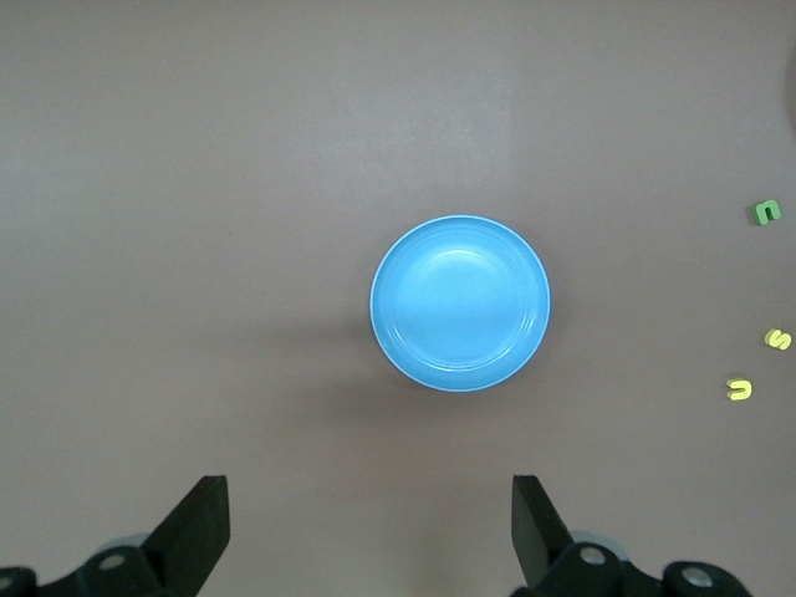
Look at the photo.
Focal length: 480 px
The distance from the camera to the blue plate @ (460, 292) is 0.54 m.
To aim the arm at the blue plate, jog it 0.08 m right and 0.04 m up.
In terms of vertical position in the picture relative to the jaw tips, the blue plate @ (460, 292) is further up.
